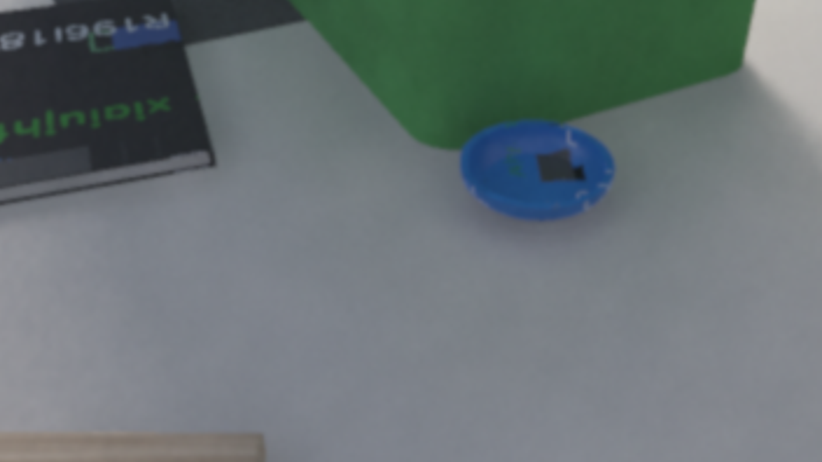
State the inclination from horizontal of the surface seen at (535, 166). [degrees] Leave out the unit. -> 0
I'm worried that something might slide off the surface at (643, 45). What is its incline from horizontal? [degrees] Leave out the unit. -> 90
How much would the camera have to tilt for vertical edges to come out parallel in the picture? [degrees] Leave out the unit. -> 38
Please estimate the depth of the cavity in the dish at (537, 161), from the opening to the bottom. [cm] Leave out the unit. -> 1.1
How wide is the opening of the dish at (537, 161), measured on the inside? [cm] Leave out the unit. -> 6.1
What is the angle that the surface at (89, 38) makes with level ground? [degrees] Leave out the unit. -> 0
